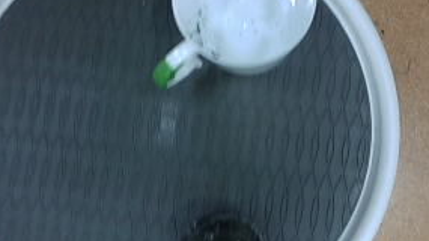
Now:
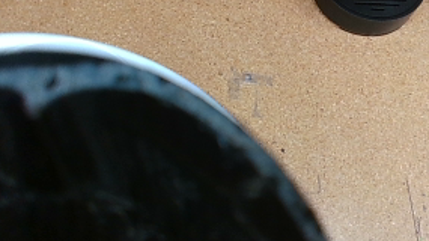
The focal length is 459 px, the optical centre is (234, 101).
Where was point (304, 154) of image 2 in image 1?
[402, 38]
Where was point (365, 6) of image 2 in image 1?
out of view
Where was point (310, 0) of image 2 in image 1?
out of view
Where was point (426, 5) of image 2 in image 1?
out of view
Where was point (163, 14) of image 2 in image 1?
out of view
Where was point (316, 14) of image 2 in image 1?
out of view
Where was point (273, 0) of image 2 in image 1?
out of view
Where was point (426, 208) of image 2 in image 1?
out of view
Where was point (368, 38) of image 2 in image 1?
out of view
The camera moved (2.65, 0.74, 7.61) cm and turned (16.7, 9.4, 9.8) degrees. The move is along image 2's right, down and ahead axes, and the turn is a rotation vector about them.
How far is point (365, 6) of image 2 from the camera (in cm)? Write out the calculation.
In image 1: out of view, so can't triangulate
Estimated depth ≈ 46.3 cm
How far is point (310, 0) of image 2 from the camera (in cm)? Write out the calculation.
In image 1: out of view, so can't triangulate
Estimated depth ≈ 49.1 cm
